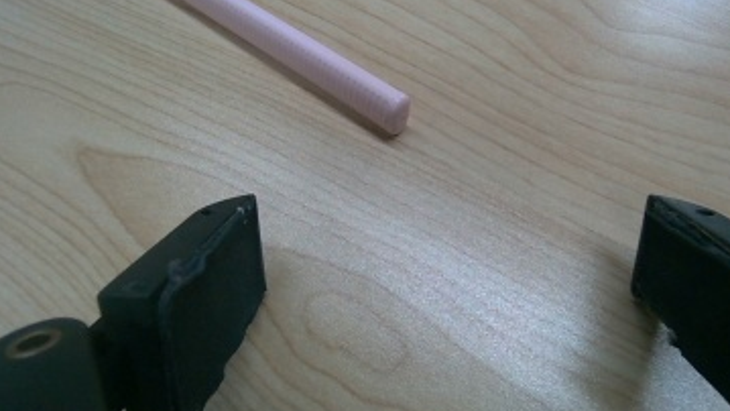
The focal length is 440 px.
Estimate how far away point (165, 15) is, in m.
0.144
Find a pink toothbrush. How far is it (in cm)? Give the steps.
Position in the image: (360, 90)
Endpoints: (253, 43), (272, 14)
Apparent size = √((272 - 253)² + (43 - 14)²) = 35 px
Physical size ≈ 1.0 cm
Depth = focal length · physical size / apparent size = 440 · 1.0 / 35 = 12.6 cm
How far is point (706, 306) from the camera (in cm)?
6.9
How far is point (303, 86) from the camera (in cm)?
13.0
